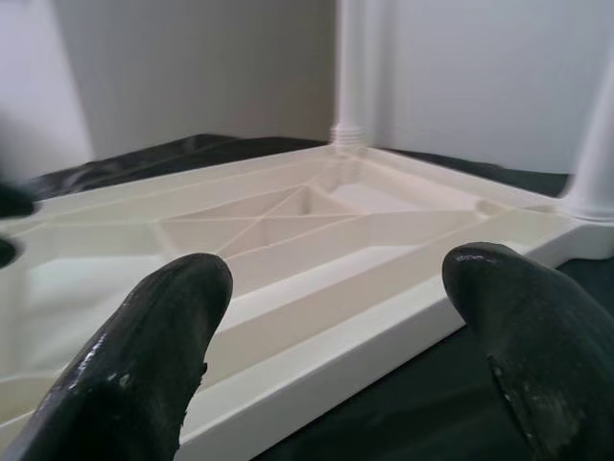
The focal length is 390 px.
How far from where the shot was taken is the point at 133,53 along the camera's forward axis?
84.6 cm

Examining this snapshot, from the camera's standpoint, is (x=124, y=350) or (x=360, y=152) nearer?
(x=124, y=350)

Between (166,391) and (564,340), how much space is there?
2.63 inches

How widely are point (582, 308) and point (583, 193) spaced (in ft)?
0.900

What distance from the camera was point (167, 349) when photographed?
0.221ft

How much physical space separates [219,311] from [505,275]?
65 millimetres

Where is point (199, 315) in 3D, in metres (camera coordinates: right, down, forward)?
(-0.022, 0.019, 0.080)

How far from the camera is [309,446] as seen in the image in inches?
6.51

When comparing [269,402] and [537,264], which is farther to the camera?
[269,402]

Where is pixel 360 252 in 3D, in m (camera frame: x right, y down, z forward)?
(0.042, 0.023, 0.308)

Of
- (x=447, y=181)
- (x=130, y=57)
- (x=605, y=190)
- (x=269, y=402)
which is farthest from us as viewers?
(x=130, y=57)

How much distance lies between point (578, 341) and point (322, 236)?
23.6cm

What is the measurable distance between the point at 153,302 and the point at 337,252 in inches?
9.19

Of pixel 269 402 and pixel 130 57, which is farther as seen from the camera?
pixel 130 57

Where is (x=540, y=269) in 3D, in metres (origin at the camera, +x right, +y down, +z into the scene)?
(0.046, 0.009, 0.076)

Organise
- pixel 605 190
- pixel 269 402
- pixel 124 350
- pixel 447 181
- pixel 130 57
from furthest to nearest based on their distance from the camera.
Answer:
pixel 130 57 → pixel 447 181 → pixel 605 190 → pixel 269 402 → pixel 124 350

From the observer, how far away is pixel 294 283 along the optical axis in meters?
0.262

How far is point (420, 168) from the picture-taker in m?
0.425

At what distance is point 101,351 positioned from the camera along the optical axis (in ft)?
0.200

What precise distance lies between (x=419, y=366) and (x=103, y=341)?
176 mm

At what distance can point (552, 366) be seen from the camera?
0.064 m

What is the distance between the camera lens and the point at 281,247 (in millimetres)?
274

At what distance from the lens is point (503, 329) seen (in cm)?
7.6
